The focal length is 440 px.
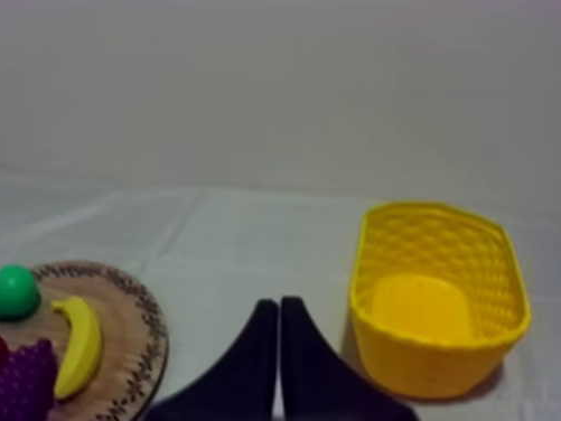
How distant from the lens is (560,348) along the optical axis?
0.436 metres

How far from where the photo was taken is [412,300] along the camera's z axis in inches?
20.27

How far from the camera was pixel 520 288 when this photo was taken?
38.1 cm

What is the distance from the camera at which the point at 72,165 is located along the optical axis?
76.8 centimetres

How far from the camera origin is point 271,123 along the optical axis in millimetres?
682

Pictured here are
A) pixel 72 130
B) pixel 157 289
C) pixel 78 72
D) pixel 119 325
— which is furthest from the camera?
pixel 72 130

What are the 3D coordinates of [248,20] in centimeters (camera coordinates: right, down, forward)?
(-5.0, -28.2, 60.3)

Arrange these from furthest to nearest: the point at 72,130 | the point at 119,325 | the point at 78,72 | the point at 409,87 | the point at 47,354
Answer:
the point at 72,130, the point at 78,72, the point at 409,87, the point at 119,325, the point at 47,354

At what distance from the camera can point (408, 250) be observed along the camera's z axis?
0.540m

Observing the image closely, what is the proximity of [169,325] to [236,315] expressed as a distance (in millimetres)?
80

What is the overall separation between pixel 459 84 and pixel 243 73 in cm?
33.3

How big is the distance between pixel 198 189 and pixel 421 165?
375 millimetres

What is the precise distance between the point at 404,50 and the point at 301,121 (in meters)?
0.195

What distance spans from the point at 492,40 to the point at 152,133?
0.570 metres

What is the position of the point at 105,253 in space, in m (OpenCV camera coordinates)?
(-0.251, 0.062, 0.590)

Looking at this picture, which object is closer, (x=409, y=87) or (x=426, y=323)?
(x=426, y=323)

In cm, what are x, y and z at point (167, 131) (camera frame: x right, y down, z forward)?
(-19.1, -13.3, 71.2)

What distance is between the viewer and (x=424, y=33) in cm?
57.6

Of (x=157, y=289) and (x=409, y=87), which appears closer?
(x=157, y=289)

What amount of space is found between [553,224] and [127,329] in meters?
0.697

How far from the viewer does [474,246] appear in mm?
505

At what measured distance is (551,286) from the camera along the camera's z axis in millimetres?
533
